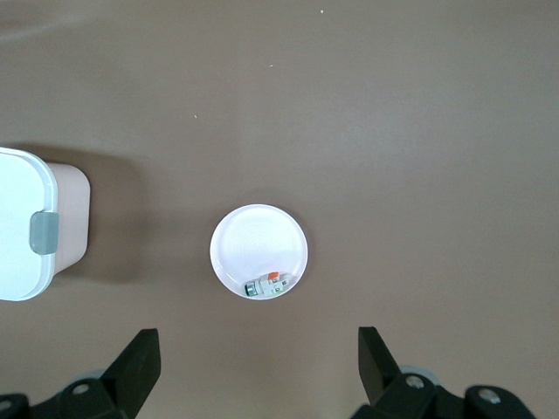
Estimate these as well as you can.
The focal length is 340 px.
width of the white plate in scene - 7 inches
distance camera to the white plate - 25 inches
